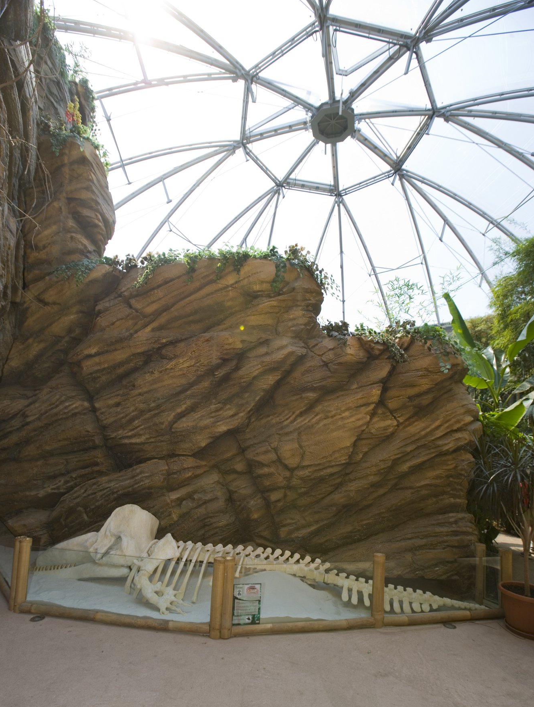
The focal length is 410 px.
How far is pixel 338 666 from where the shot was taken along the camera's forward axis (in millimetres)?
5165

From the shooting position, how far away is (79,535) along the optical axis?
877 cm

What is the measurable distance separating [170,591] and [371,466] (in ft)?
16.1

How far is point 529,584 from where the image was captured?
22.6ft

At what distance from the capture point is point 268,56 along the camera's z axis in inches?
463

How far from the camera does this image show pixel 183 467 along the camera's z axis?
938 cm

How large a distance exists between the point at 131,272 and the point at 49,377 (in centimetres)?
356

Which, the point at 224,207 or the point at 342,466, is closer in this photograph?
the point at 342,466

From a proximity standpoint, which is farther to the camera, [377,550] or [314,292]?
[314,292]

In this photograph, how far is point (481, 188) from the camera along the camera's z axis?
14.5 m

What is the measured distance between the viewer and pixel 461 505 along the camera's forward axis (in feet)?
30.5

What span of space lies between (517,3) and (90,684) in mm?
15402

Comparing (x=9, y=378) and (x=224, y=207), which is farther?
(x=224, y=207)

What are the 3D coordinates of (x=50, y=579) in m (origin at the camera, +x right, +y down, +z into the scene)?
(-3.36, 3.50, 6.40)

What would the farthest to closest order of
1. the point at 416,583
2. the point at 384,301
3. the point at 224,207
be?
the point at 224,207
the point at 384,301
the point at 416,583

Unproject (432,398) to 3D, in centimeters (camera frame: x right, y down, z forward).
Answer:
(387, 105, 967)

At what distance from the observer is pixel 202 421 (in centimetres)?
948

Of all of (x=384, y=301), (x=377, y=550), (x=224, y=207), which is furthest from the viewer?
(x=224, y=207)

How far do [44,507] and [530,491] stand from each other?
35.3ft

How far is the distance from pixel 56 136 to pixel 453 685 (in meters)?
14.4

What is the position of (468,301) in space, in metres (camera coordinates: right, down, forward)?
(8.35, -2.15, 17.11)

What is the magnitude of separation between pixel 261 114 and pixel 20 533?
45.7 ft

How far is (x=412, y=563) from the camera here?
8572 mm
